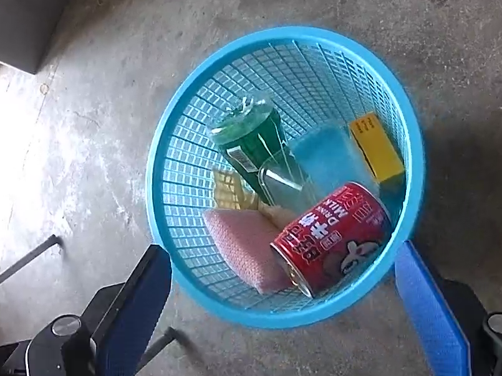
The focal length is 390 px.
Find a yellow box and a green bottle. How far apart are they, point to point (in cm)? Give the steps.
Yellow box: at (376, 147), depth: about 36.1 cm
Green bottle: at (251, 141), depth: about 33.7 cm
Difference across the image: about 11.8 cm
Depth difference = 36.1 - 33.7 = 2.4 cm
Total distance = sqrt(difference across the image^2 + depth difference^2) = sqrt(11.8^2 + 2.4^2) = 12.0 cm
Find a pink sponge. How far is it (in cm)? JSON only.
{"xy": [241, 249], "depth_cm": 31.9}
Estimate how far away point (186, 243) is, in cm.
35.9
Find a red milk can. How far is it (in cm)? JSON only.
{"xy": [332, 237], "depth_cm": 28.9}
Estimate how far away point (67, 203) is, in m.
0.749
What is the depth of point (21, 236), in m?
0.830
